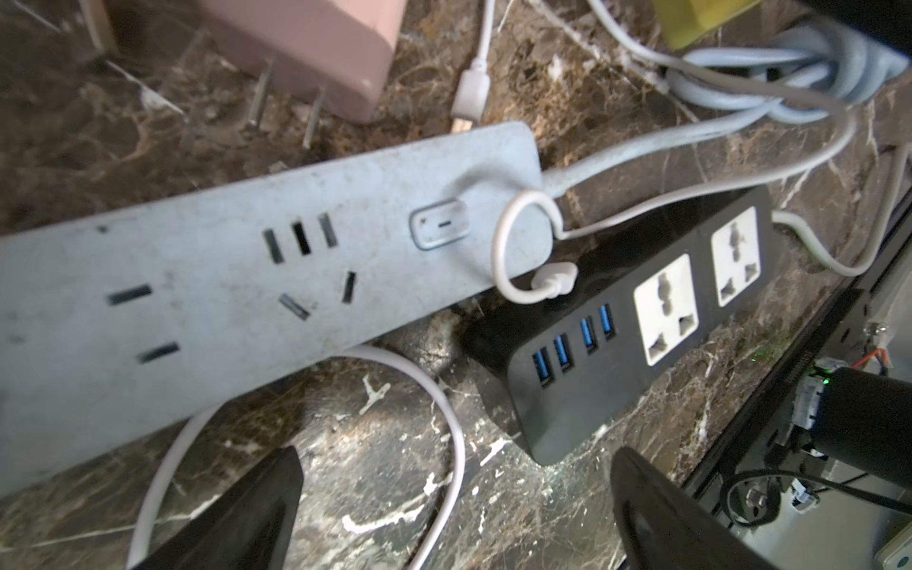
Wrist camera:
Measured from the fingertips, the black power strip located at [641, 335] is 0.087 meters away.
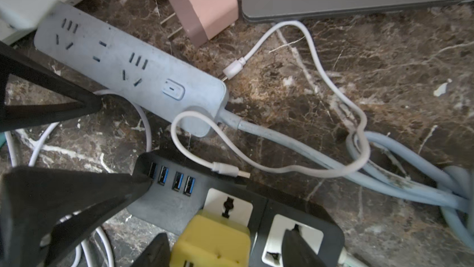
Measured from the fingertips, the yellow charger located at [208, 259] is 0.012 meters away.
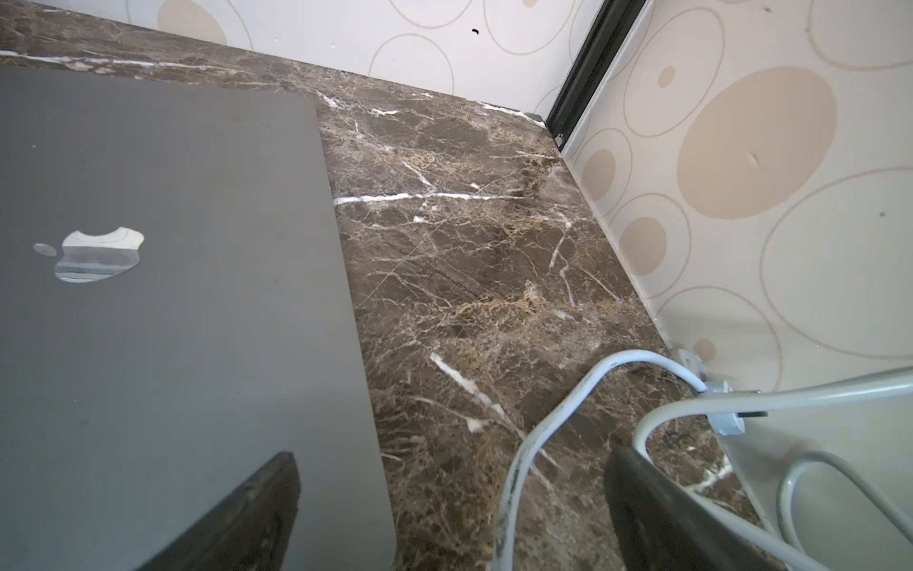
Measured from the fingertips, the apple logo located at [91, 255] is 0.187 meters away.
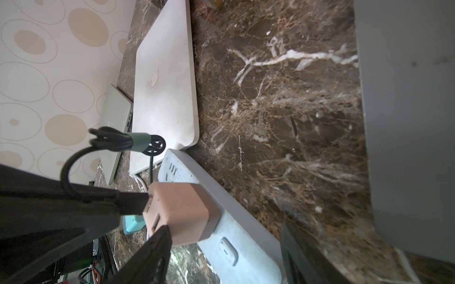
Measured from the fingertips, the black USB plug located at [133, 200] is 0.065 meters away.
